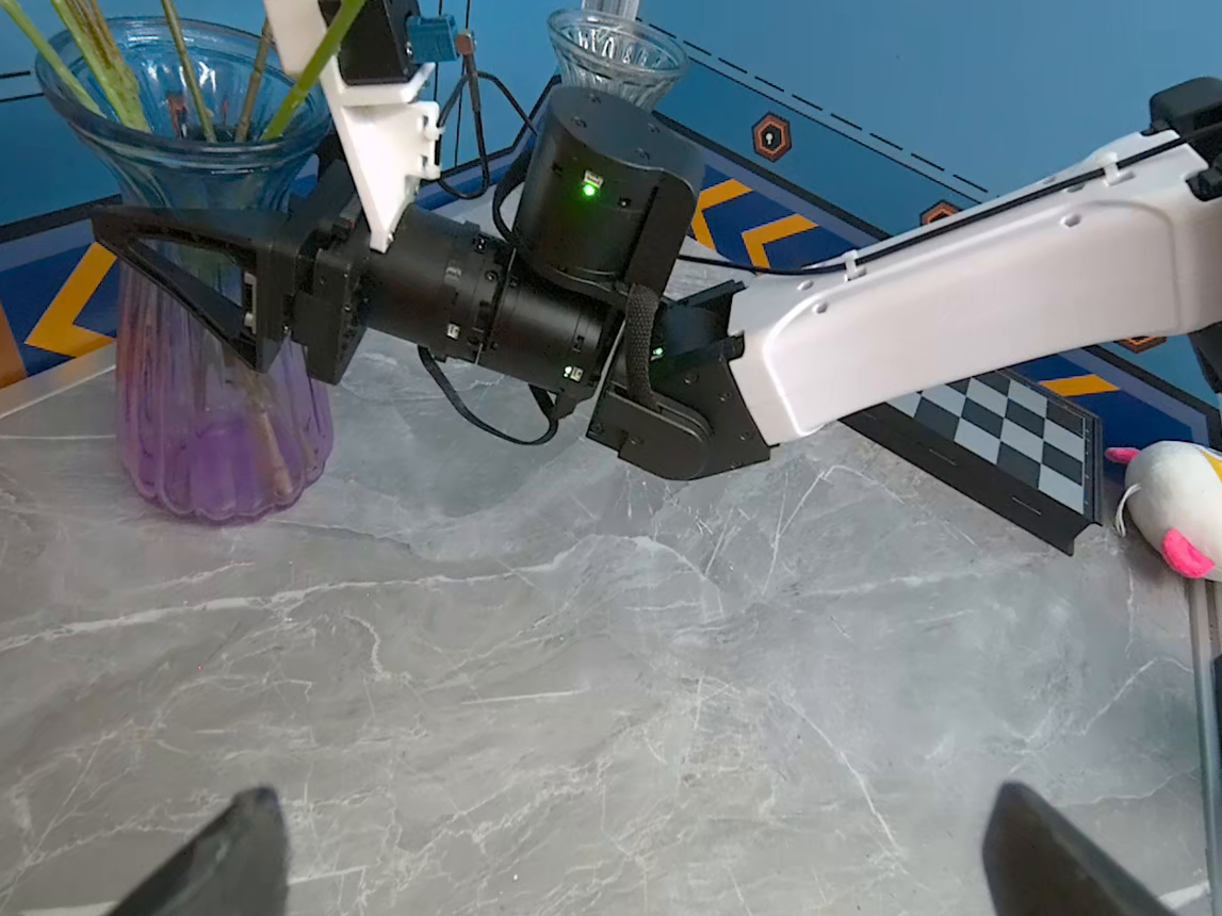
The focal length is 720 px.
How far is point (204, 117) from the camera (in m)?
0.310
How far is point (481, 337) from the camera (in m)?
0.317
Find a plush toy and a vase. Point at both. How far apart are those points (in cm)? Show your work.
Plush toy: pixel (1193, 494), depth ≈ 57.0 cm
Vase: pixel (221, 427), depth ≈ 35.2 cm
Gap across the image ≈ 65.1 cm
Depth gap = 57.0 − 35.2 = 21.8 cm
Distance = √(gap across the image² + depth gap²) = √(65.1² + 21.8²) = 68.7 cm
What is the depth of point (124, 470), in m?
0.409
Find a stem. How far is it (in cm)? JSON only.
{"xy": [192, 81], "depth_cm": 30.4}
